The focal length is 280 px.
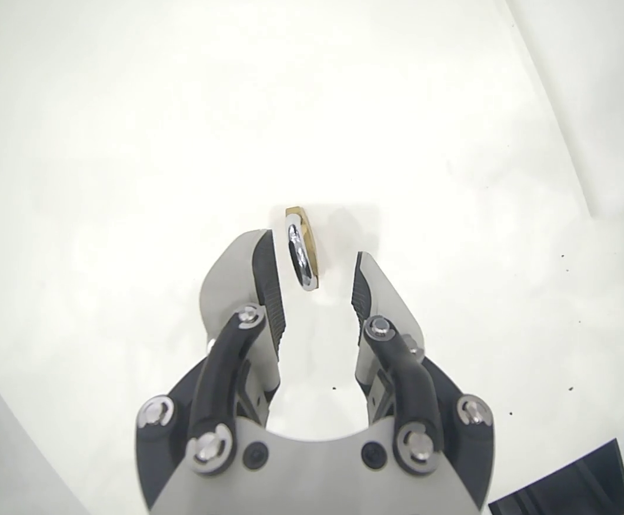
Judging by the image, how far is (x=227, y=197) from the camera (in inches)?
6.86

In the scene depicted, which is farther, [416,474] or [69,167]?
[69,167]

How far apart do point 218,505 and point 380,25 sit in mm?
217

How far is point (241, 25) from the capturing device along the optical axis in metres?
0.16

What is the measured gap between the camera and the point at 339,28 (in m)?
0.16

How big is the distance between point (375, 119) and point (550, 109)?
0.358ft

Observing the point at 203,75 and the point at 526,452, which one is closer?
the point at 203,75

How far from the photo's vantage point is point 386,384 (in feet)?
0.24

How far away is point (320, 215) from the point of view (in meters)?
0.17

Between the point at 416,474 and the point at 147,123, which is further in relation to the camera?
the point at 147,123

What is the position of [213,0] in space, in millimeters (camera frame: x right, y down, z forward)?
(-57, -148, 157)

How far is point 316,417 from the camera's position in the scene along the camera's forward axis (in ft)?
0.65

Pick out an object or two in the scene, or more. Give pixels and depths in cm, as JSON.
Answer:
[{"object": "brass padlock", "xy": [303, 244], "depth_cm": 14.4}]

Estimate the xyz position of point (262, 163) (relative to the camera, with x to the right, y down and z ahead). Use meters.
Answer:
(-0.030, -0.056, 0.170)

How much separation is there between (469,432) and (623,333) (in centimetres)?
22.2

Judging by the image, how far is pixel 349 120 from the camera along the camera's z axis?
16.5cm

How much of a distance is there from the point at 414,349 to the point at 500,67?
0.581ft

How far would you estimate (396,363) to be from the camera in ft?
0.24
